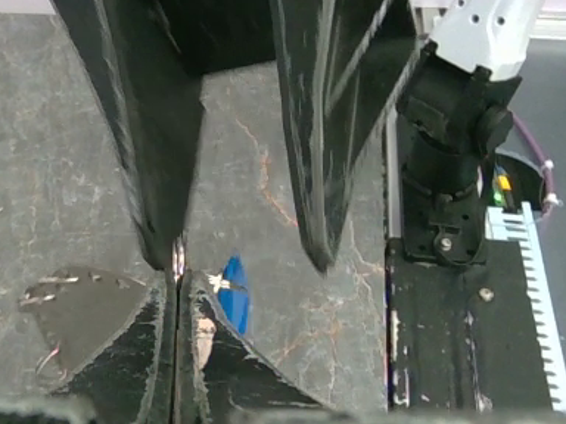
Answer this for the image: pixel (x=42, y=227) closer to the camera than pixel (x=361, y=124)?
no
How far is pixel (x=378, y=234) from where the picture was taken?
approximately 599 mm
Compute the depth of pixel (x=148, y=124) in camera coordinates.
approximately 171 mm
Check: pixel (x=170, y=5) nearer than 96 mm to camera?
no
